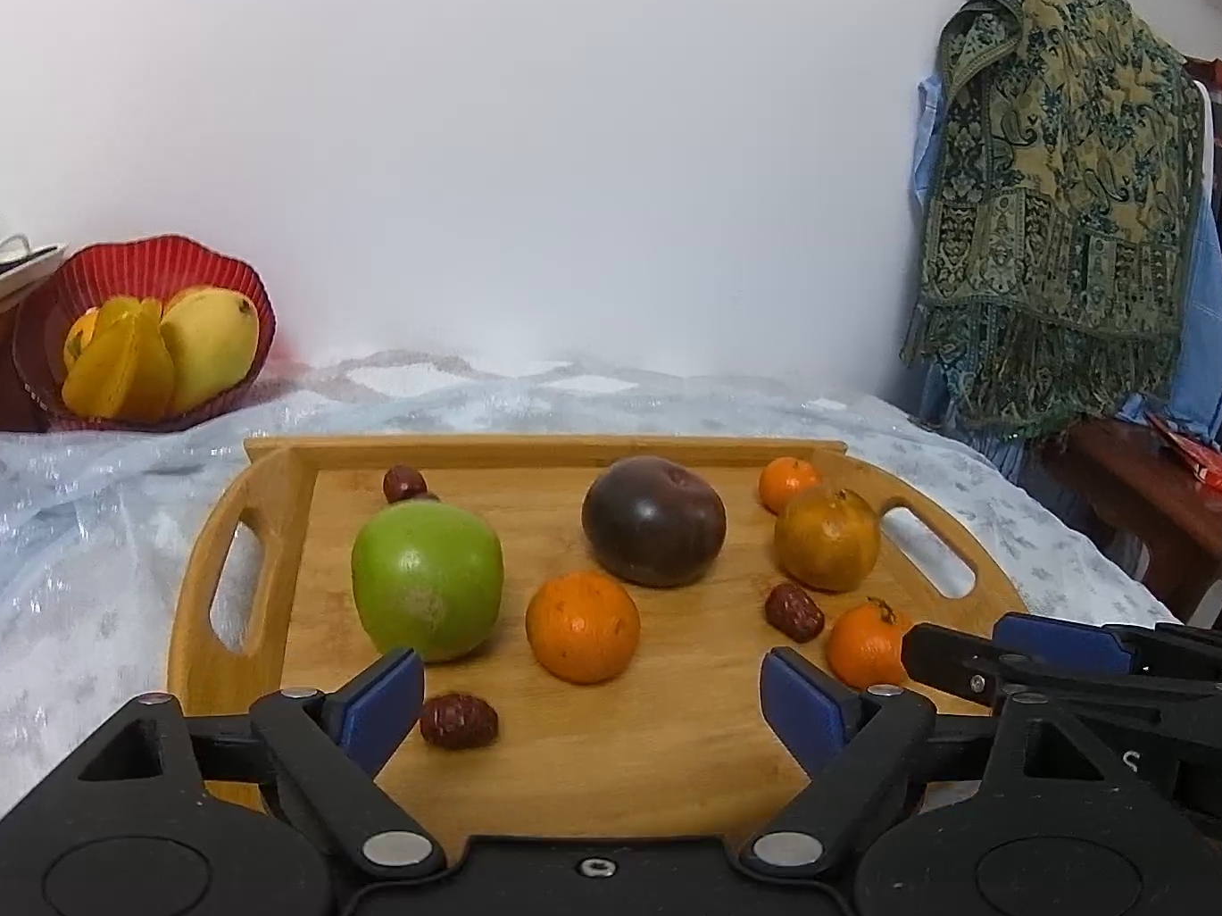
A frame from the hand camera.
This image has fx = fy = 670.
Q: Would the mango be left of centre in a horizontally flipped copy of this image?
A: no
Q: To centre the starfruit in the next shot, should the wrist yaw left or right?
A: left
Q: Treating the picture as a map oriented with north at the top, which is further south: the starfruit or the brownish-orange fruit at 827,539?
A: the brownish-orange fruit
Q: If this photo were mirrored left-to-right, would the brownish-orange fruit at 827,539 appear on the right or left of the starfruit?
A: left
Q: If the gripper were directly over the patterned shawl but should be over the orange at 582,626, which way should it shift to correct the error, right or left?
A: left
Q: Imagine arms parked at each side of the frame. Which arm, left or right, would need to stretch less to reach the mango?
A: left
